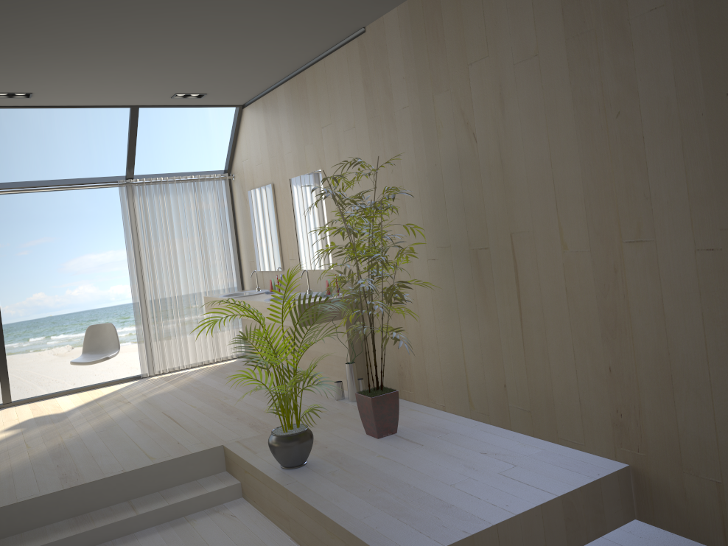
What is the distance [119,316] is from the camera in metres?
16.4

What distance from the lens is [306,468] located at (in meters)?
3.72

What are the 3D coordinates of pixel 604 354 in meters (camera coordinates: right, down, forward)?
(1.19, 0.40, 3.26)

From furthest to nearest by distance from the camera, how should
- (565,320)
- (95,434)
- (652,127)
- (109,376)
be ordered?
(109,376)
(95,434)
(565,320)
(652,127)

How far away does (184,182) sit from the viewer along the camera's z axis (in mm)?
7092

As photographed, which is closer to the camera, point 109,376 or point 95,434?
point 95,434

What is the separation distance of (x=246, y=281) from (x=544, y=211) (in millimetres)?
4612

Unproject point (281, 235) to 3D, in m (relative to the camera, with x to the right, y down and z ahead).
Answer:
(-0.82, -0.37, 6.44)

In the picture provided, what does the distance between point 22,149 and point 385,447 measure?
14.8 metres

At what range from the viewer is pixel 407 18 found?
4.22 m

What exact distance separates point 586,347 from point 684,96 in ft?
4.30

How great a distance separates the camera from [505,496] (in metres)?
3.05

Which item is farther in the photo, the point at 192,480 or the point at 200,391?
the point at 200,391

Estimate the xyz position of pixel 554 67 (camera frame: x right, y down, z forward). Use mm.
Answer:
(966, -1042, 3254)

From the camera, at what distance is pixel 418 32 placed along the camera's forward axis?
4.14 metres

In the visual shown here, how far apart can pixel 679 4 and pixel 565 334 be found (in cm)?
166

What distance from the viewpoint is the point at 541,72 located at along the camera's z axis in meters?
3.33

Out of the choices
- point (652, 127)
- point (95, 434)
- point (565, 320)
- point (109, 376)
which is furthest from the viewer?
point (109, 376)

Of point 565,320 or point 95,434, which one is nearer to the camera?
point 565,320

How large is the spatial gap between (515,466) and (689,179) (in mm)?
1633

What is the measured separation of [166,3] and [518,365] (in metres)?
2.96

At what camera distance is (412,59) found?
424 cm

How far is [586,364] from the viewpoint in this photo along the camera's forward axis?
337cm
